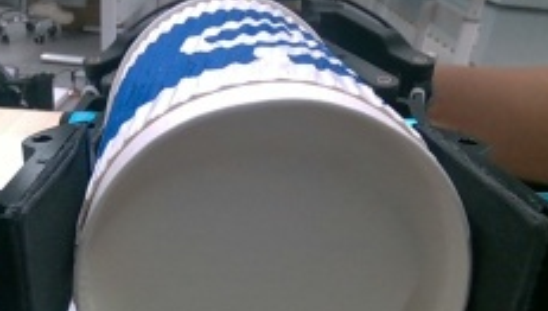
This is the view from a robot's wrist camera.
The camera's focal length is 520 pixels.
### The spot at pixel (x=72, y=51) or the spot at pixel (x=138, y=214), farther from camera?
the spot at pixel (x=72, y=51)

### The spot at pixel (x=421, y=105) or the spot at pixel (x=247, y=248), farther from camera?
the spot at pixel (x=421, y=105)

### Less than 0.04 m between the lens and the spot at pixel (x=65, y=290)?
no

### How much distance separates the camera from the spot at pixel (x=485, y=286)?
about 0.090 m

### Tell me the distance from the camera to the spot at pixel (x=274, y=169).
about 0.080 m

